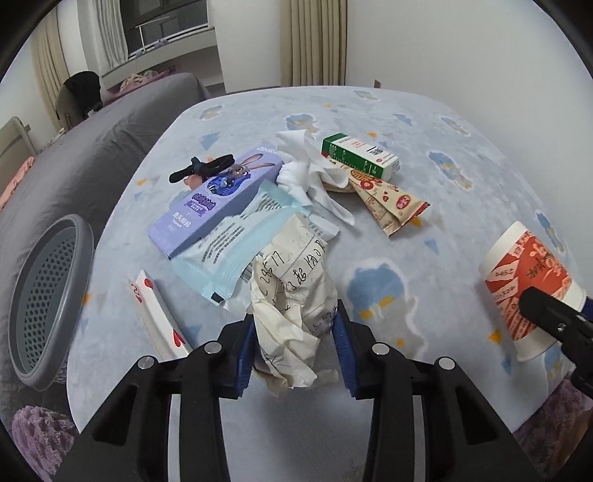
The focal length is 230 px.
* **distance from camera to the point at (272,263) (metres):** 0.09
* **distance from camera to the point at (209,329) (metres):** 0.15
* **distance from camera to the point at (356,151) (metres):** 0.21
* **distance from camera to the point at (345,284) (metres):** 0.16
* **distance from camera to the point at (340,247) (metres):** 0.18
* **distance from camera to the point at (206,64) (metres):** 1.68
